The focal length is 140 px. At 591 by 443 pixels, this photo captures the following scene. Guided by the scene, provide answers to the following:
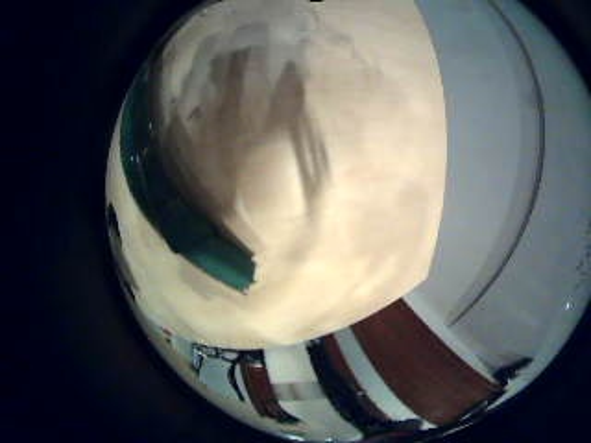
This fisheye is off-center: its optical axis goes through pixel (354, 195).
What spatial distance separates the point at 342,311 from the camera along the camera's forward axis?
16.3cm

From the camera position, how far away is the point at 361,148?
0.103 m

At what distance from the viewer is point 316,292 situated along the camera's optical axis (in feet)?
0.429

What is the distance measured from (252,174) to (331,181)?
55 millimetres

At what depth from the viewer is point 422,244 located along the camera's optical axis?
0.187 metres

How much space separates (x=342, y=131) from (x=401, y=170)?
67mm

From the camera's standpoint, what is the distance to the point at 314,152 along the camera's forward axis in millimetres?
90

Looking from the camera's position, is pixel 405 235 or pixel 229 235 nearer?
pixel 229 235

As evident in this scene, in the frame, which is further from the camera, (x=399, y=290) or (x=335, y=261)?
(x=399, y=290)

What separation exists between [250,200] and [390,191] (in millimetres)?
115

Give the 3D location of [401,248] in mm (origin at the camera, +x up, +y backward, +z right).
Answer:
(-68, -167, 60)

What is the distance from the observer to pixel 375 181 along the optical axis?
118 mm

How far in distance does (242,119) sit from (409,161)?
5.40 inches

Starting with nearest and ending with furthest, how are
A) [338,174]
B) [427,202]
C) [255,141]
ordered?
[255,141] < [338,174] < [427,202]

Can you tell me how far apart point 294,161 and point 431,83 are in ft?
0.519

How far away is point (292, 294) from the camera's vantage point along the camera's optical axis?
11.8 cm

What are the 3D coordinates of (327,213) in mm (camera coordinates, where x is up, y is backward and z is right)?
(-14, -108, -22)

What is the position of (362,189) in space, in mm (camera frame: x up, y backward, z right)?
(5, -115, 7)

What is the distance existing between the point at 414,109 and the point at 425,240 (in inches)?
6.87

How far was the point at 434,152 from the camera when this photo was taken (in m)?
0.140

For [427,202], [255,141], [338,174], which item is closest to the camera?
[255,141]

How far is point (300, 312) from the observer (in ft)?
0.429

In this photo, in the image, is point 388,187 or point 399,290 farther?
point 399,290
